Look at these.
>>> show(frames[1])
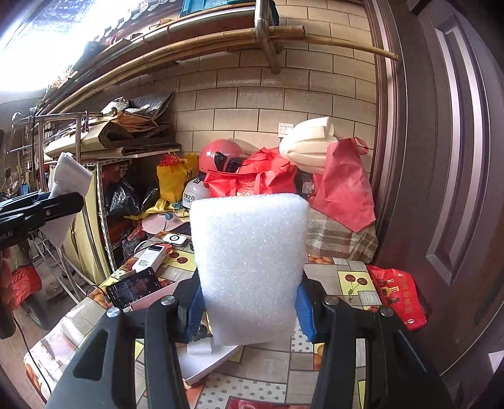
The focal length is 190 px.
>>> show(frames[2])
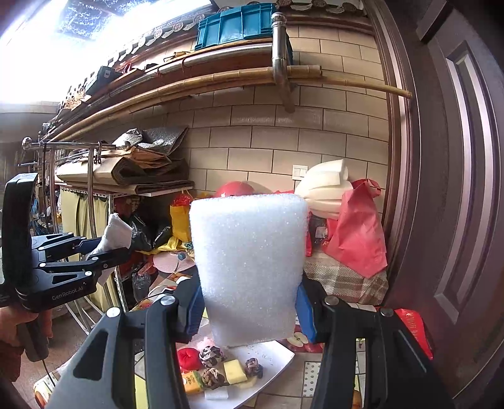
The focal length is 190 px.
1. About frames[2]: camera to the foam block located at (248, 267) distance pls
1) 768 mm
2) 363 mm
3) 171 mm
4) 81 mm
4
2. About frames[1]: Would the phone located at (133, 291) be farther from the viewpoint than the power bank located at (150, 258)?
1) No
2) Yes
1
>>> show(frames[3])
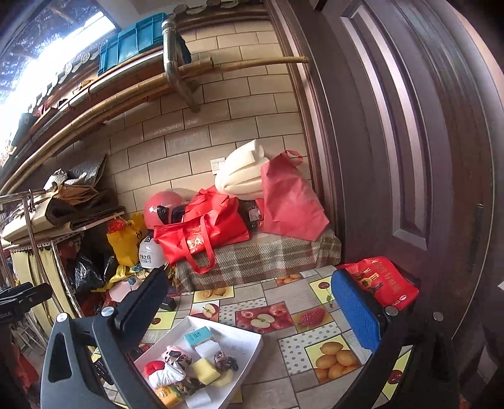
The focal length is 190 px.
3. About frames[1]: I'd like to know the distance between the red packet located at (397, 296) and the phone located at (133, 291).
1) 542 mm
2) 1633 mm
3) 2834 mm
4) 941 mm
4
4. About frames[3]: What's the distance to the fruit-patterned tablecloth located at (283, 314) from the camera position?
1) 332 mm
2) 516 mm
2
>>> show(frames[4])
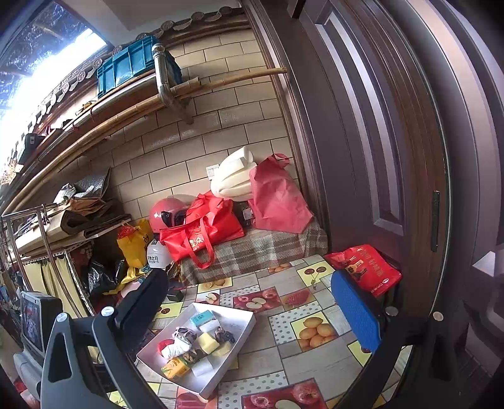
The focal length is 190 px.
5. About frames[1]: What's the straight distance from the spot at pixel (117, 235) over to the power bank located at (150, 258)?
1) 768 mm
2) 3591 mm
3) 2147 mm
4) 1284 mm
1
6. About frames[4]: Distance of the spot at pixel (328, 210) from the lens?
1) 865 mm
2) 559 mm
1
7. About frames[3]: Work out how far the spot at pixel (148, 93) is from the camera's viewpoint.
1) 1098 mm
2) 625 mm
2
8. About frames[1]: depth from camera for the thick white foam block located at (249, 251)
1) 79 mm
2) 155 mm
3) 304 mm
1
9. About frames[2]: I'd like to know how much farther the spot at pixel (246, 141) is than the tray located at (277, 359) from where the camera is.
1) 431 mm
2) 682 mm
2
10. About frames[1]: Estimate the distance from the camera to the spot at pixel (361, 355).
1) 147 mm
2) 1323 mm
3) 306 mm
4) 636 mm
3
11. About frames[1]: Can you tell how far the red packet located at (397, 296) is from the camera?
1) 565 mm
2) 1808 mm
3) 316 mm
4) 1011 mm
1
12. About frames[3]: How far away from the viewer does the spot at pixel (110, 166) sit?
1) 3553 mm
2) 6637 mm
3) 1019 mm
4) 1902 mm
3
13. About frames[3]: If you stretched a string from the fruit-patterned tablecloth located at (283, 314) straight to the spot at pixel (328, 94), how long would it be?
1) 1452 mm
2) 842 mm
2
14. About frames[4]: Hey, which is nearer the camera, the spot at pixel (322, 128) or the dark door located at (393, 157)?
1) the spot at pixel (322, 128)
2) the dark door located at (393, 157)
2
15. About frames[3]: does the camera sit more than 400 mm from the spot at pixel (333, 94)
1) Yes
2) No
1
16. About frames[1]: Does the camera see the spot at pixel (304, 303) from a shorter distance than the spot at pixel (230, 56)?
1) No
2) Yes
2
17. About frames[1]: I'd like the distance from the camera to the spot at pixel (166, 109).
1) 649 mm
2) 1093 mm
2
